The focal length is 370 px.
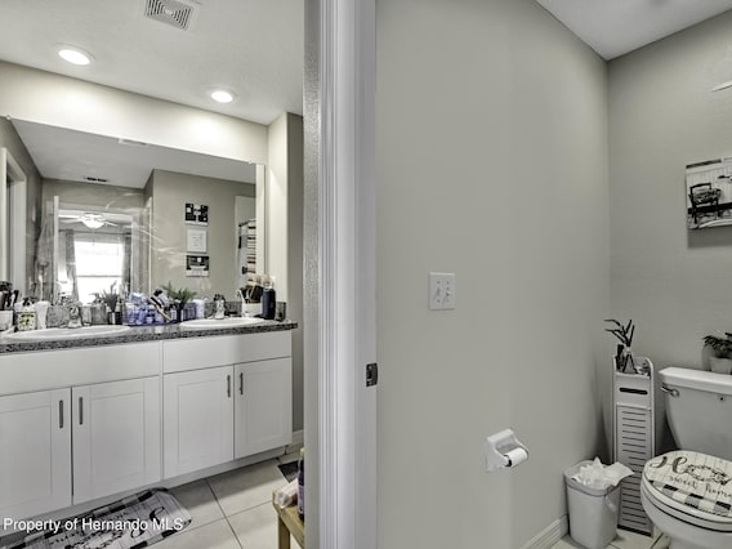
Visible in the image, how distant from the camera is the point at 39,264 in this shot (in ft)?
7.23

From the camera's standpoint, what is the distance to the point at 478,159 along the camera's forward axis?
136 centimetres

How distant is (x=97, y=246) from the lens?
7.86ft

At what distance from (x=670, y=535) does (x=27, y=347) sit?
2761 millimetres

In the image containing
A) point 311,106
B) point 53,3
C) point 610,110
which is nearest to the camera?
point 311,106

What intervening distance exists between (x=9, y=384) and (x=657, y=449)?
10.7ft

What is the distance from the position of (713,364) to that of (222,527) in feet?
8.31

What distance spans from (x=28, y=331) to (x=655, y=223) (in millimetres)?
3464

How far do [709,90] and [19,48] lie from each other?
351 centimetres

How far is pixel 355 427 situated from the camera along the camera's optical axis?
969 millimetres

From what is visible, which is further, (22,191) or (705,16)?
(22,191)

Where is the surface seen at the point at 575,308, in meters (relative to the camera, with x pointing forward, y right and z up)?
(1.88, 1.06, -0.17)

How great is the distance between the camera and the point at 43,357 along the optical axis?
1754 mm

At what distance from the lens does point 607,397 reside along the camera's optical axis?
211cm

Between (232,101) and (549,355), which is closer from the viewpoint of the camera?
(549,355)

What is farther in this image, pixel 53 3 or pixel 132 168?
pixel 132 168

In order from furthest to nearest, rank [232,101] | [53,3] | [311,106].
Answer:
[232,101] > [53,3] > [311,106]

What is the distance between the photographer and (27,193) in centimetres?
218

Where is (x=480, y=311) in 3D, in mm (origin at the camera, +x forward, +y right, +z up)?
(1351, 415, -134)

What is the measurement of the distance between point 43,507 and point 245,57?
97.7 inches

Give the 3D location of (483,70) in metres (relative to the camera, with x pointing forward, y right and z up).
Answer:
(1.38, 0.44, 0.76)

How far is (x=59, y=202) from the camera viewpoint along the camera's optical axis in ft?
7.52

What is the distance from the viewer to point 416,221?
1160 millimetres
